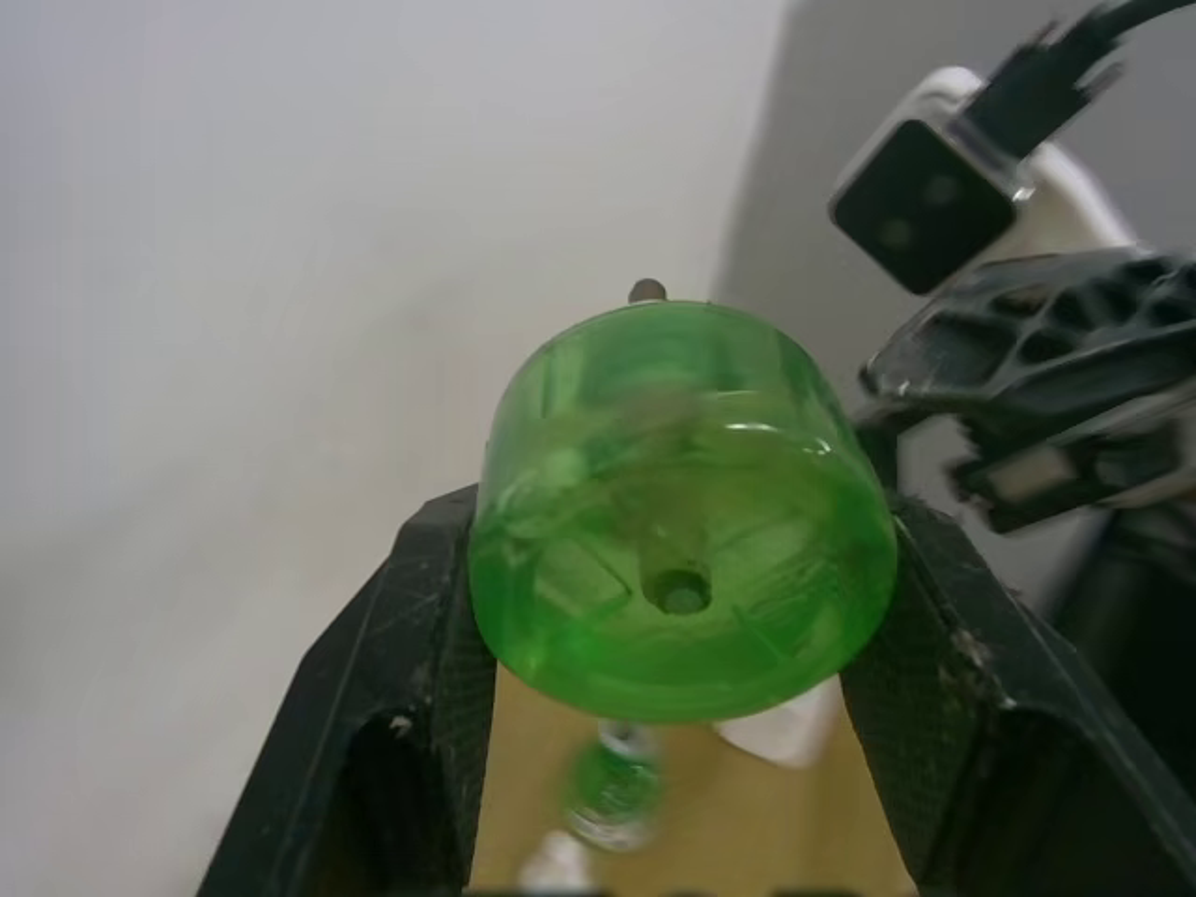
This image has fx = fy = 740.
How wide must the gripper open to fit around the small green bottle located at column 683, row 550? Tell me briefly.
Answer: Something like 0.038 m.
Looking at this photo, what's the depth of the small green bottle located at column 683, row 550? Tell me briefly.
Answer: Depth: 0.068 m.
